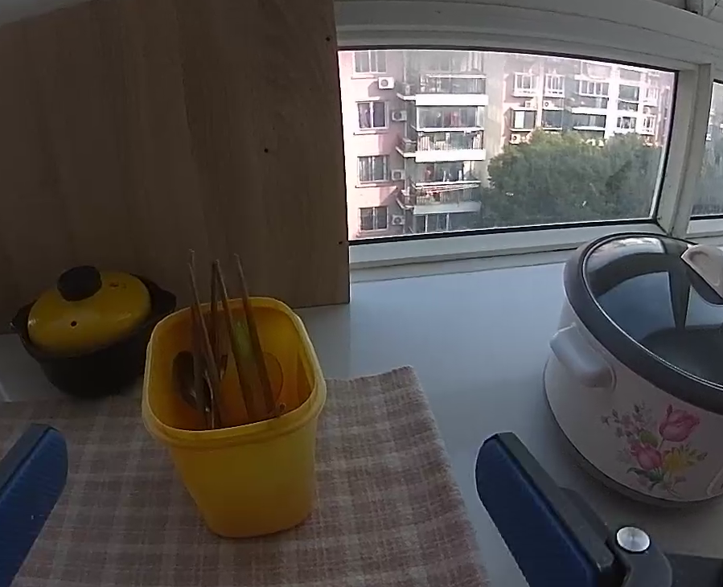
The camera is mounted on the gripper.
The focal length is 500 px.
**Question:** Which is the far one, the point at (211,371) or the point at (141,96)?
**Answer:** The point at (141,96).

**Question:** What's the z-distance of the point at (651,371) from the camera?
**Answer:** 12.3 inches.

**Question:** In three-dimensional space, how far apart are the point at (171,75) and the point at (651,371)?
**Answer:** 20.8 inches.

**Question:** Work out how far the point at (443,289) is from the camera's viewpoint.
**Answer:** 26.5 inches.

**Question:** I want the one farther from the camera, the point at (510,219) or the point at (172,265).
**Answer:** The point at (510,219).

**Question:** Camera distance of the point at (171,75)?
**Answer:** 18.5 inches.

